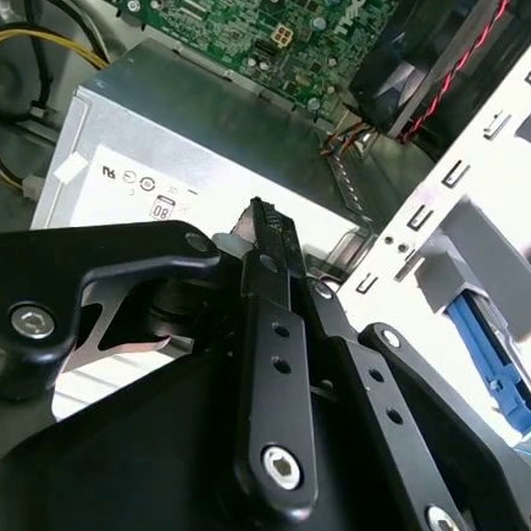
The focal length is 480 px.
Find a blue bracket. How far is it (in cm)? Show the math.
Position in the image: (503, 381)
Endpoints: (480, 373), (509, 357)
Size in the image = √((509 − 480)² + (373 − 357)²) = 33 px
Physical size ≈ 2.1 cm
Distance from the camera = focal length × physical size ÷ size in the image = 480 × 2.1 ÷ 33 = 30.5 cm
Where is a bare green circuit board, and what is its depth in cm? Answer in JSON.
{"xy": [297, 33], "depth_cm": 30.2}
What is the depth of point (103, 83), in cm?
20.3
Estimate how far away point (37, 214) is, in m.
0.219
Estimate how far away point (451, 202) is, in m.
0.193
